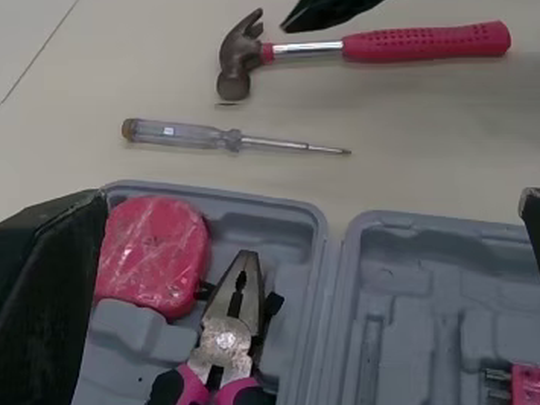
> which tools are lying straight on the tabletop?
a hammer and a screwdriver
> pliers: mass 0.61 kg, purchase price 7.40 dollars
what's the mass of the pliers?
the pliers have a mass of 0.61 kg.
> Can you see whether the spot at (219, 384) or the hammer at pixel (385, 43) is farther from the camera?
The hammer at pixel (385, 43)
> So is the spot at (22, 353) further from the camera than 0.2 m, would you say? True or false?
False
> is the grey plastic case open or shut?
open
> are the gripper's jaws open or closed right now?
open
